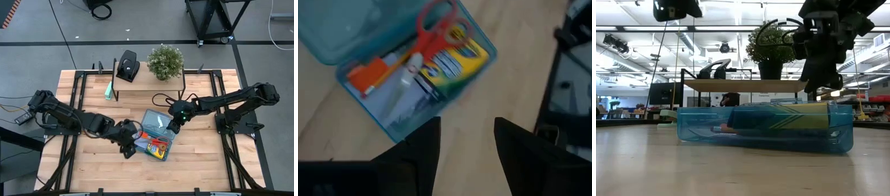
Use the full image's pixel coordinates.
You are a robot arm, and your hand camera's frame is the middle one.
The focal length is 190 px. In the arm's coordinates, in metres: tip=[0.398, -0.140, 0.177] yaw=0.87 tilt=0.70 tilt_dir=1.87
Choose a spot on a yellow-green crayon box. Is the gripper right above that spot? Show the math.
Yellow-green crayon box: pixel (454, 62)
Going straight down, the gripper lands at: (409, 133)
Gap right in the image: about 0.049 m
Gap up in the image: about 0.100 m
Image right, in the arm's axes = (cos(yaw), sin(yaw)) = (cos(0.87), sin(0.87)) = (0.645, 0.764)
Image up, in the arm's axes = (-sin(yaw), cos(yaw)) = (-0.764, 0.645)
Move = gap right * image right + gap up * image up = 0.049 * (0.645, 0.764) + 0.100 * (-0.764, 0.645) = (-0.045, 0.102) m
Target = tip + move = (0.398, -0.140) + (-0.045, 0.102) = (0.353, -0.038) m
Distance to move = sqrt((-0.045)^2 + 0.102^2) = 0.111 m
Lined up (within 0.02 m)? 0.111 >= 0.02, so no
